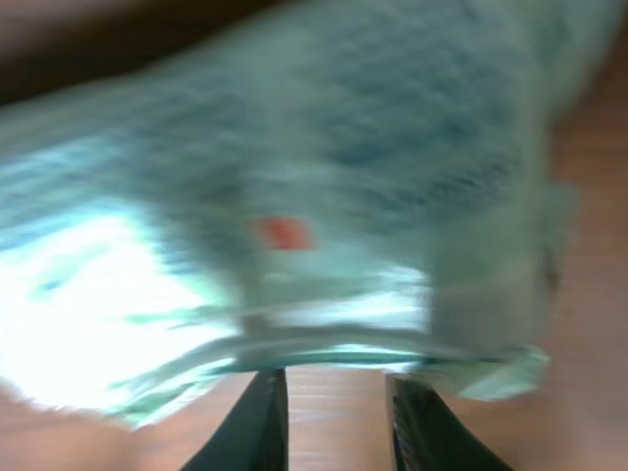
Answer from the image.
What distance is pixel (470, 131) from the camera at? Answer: 68 millimetres
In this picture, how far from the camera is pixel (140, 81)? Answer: 64 millimetres
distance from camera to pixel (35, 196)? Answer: 72 millimetres
